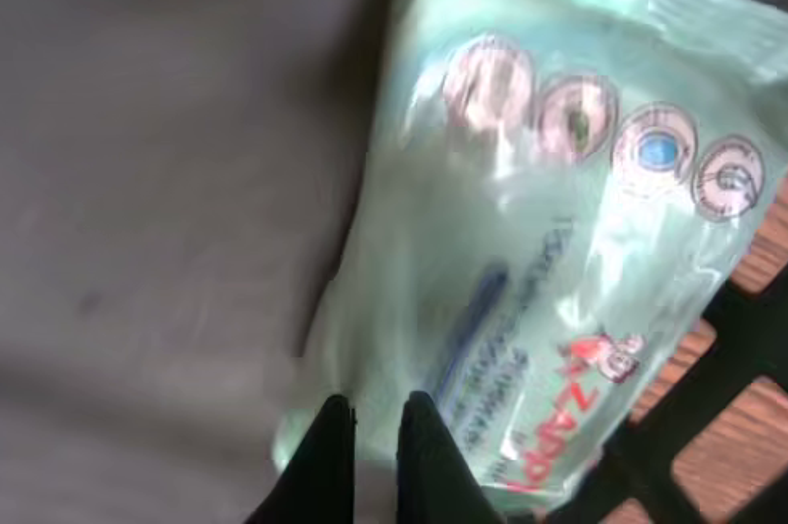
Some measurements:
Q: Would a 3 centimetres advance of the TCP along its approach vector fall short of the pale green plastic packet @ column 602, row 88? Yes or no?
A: yes
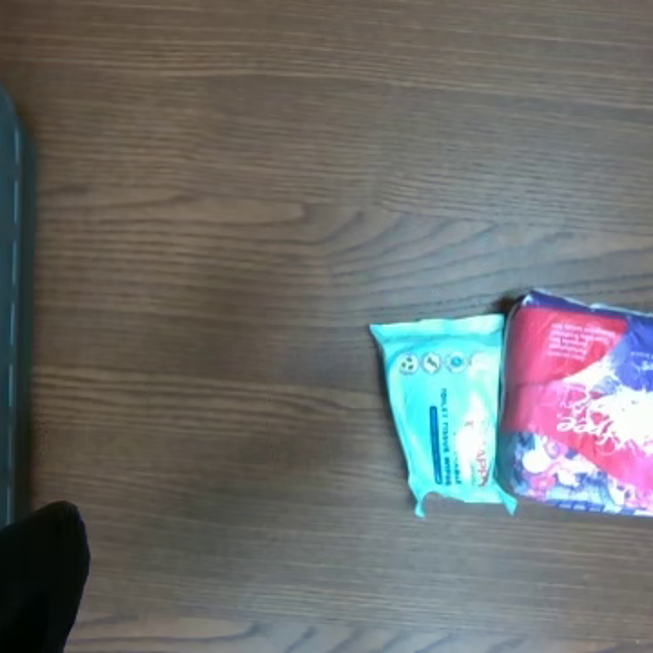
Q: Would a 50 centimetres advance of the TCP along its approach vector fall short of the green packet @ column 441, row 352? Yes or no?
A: no
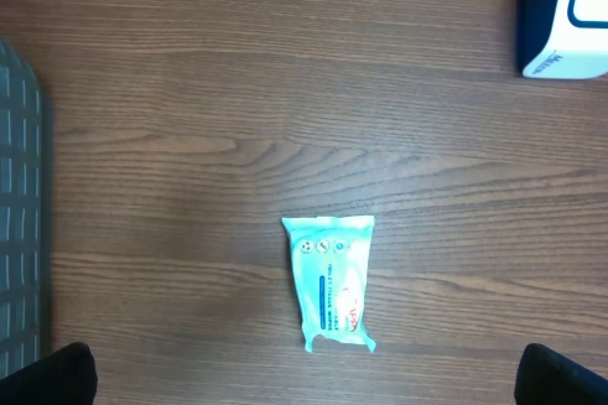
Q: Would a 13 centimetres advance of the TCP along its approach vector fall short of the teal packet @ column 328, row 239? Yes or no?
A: yes
